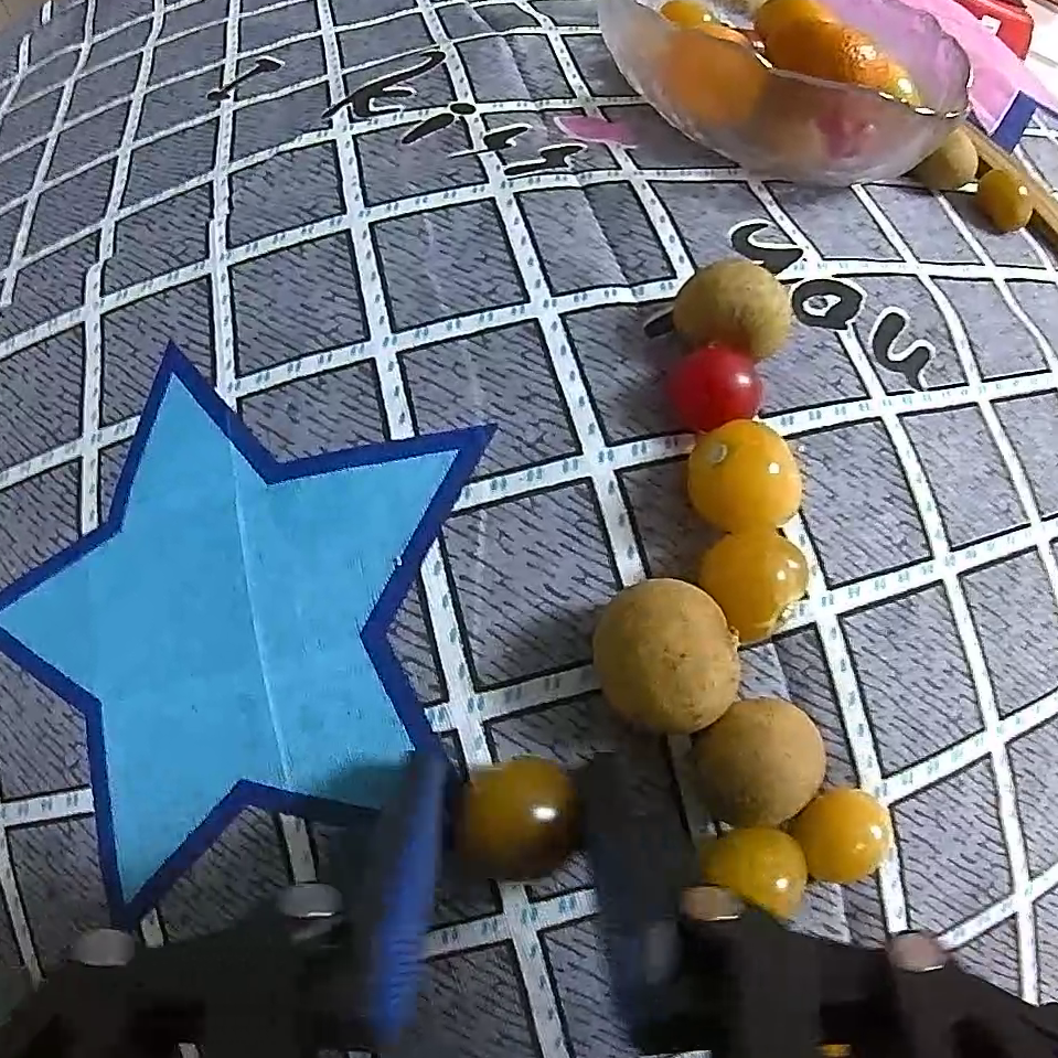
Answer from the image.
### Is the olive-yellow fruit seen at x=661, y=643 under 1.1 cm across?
No

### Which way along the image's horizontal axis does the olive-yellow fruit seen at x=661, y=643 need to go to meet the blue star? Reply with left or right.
Left

